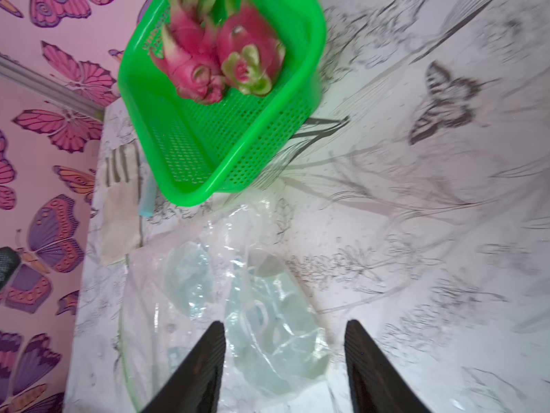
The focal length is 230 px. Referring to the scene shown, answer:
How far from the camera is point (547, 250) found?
182 mm

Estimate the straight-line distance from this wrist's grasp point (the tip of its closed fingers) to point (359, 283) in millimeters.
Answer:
181

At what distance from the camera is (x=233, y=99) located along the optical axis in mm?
399

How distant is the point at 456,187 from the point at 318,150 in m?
0.156

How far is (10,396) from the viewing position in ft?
1.671

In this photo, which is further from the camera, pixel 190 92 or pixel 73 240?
pixel 73 240

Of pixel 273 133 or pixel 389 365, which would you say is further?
pixel 273 133

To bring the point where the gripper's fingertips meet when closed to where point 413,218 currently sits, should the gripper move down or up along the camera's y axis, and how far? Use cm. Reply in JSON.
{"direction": "up", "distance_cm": 3.8}

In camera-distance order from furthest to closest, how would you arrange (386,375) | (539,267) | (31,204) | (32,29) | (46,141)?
(46,141) > (31,204) > (32,29) > (539,267) > (386,375)

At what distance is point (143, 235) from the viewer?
0.473 metres

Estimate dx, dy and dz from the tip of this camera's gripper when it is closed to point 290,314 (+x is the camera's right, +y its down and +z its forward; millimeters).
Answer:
(16, 73, 188)

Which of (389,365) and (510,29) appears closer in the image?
(389,365)

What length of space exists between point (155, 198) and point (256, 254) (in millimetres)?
259

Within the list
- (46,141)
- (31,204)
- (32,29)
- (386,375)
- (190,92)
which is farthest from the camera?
(46,141)

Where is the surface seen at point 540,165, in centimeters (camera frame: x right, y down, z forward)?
(23.2, -3.3, 19.2)

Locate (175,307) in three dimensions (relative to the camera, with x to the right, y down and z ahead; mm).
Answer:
(-162, 154, 387)

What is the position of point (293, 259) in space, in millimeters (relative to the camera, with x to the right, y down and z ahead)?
(24, 63, 296)

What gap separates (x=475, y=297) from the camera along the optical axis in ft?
0.656

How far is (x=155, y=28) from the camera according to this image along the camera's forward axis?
0.423 m

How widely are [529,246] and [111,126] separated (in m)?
0.818

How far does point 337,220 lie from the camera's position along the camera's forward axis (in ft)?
0.904

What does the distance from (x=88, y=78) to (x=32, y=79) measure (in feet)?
0.395

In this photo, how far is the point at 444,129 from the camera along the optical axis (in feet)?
0.767

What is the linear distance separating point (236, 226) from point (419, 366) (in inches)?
10.39

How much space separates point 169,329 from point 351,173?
362 millimetres

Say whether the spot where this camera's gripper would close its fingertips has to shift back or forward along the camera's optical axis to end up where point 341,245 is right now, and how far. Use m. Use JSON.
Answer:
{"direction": "forward", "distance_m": 0.172}

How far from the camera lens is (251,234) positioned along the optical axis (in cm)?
33.6
